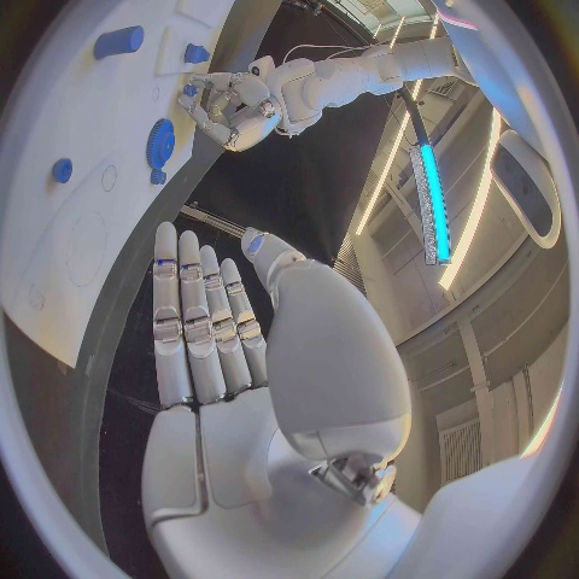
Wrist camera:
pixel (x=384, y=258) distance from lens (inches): 96.8
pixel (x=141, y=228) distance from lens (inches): 8.0
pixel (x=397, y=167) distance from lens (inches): 86.1
